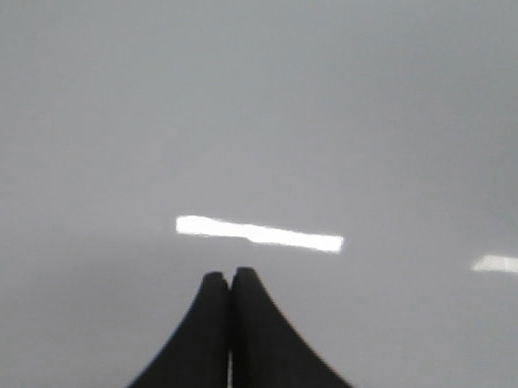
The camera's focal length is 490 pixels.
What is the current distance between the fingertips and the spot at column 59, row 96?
Around 0.132 meters to the spot at column 59, row 96.
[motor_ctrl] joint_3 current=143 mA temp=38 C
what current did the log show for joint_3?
the log showed 143 mA for joint_3.
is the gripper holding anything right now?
nothing that can be seen
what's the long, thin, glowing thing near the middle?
looks like a strip light
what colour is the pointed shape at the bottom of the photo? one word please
black
